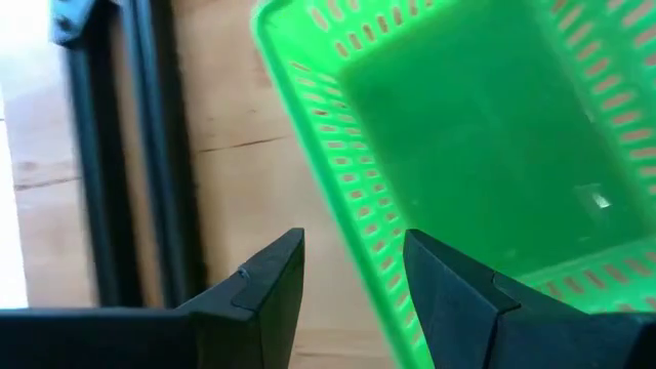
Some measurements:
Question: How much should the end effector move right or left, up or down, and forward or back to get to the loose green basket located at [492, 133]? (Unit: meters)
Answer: 0.061 meters to the right, 0.028 meters up, 0.049 meters forward

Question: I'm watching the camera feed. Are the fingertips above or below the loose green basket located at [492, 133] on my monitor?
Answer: below

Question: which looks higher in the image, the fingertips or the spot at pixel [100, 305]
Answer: the fingertips

